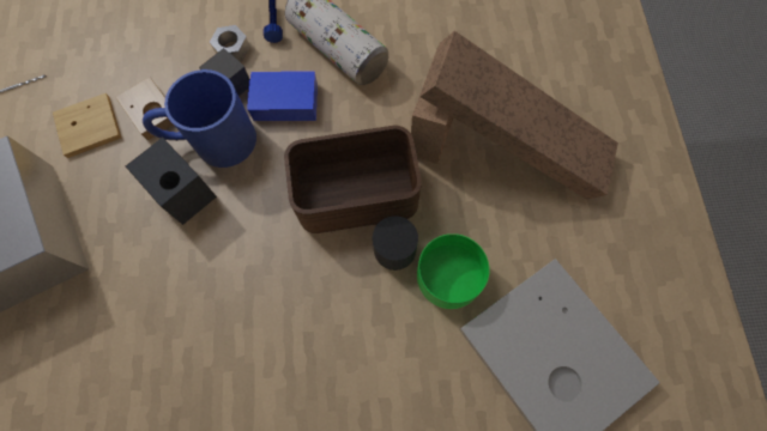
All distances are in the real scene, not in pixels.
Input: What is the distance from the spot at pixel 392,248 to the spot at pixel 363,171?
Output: 11.2 centimetres
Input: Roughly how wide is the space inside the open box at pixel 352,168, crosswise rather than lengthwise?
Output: 7.4 centimetres
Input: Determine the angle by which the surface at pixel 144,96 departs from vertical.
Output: 89 deg
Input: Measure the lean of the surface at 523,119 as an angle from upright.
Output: 62 deg
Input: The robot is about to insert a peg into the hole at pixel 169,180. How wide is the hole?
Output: 2.1 centimetres
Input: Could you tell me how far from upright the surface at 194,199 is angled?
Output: 0 deg
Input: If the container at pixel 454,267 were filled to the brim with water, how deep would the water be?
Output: 3.7 centimetres
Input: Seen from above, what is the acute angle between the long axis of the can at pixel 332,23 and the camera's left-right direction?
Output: 46 deg
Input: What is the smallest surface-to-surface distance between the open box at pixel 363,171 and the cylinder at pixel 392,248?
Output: 0.9 centimetres
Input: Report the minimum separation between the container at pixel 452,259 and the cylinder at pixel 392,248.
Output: 0.7 centimetres
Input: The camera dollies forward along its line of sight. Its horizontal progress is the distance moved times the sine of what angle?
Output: 19 deg
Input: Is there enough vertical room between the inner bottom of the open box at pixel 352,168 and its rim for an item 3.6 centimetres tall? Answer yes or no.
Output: yes
